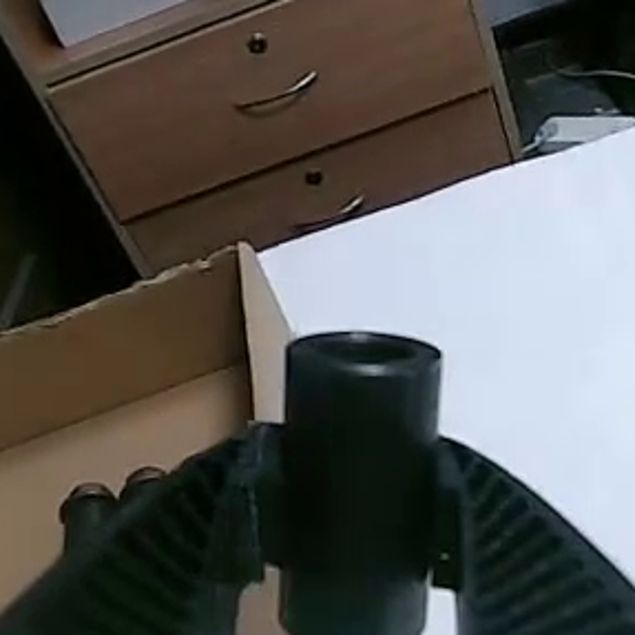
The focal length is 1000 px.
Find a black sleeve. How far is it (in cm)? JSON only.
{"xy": [359, 490], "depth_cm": 12.8}
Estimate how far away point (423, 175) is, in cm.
104.6
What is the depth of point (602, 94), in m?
1.394
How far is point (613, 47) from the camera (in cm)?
146.9
